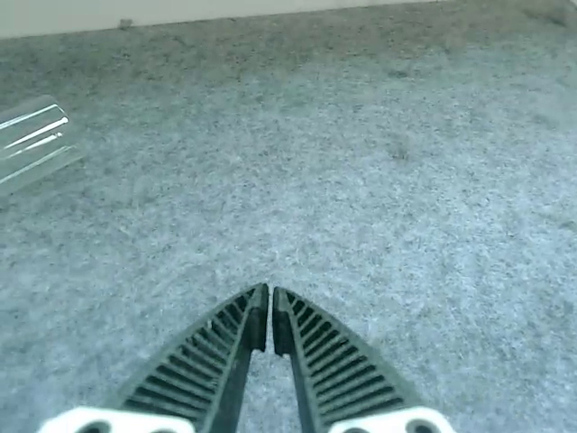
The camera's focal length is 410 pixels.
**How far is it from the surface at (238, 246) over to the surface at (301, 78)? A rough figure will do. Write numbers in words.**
Seventeen centimetres.

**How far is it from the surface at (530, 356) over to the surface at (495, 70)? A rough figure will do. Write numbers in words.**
Twenty-six centimetres.

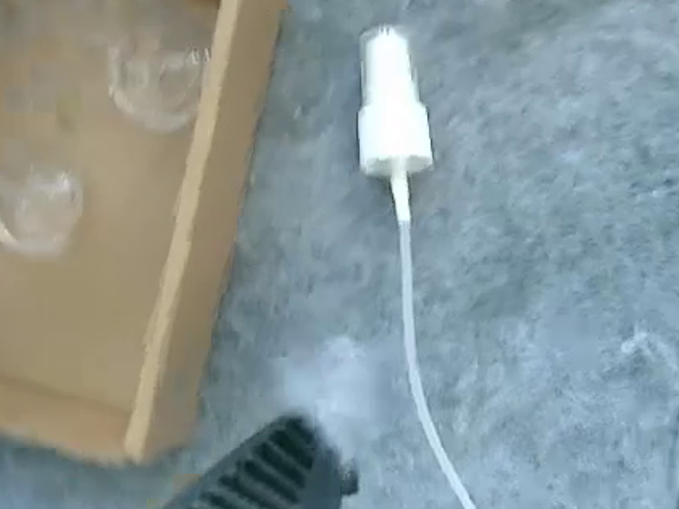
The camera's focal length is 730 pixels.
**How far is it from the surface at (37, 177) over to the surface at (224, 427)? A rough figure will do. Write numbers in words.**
Eleven centimetres.

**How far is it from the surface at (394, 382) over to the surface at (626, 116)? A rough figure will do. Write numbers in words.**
Eleven centimetres.

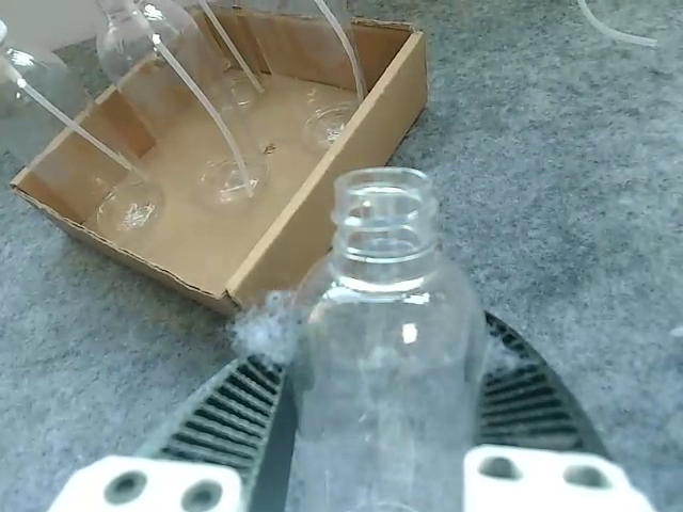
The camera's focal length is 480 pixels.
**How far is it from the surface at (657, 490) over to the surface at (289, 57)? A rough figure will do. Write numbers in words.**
Twenty-one centimetres.

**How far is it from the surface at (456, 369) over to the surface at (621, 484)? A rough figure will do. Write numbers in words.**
Four centimetres.

